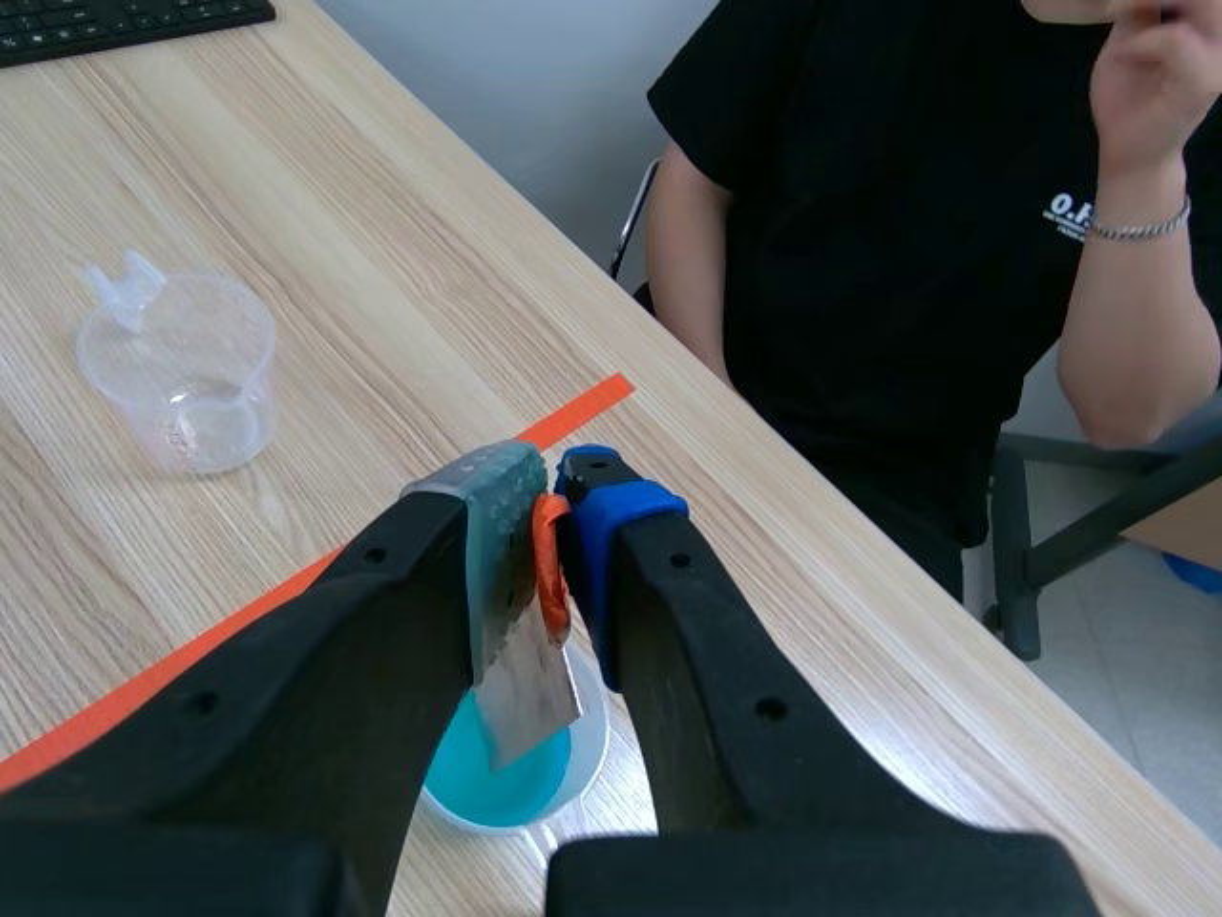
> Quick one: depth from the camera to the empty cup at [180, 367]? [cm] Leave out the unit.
46.2
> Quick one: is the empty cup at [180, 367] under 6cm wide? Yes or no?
no
